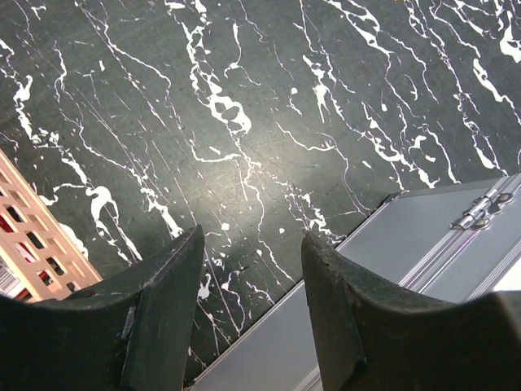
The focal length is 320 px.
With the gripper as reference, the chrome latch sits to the right.
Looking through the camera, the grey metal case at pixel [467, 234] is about 17.1 centimetres away.
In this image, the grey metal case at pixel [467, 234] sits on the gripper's right.
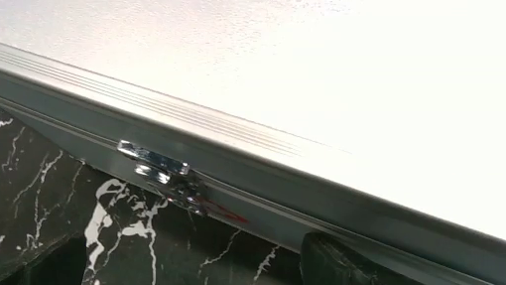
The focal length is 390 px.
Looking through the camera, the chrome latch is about 13.6 centimetres away.
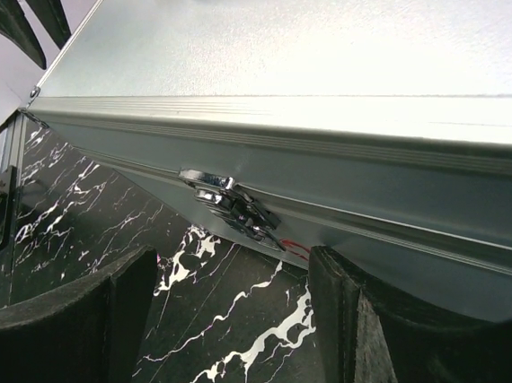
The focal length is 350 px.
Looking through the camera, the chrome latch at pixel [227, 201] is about 13.8 centimetres away.
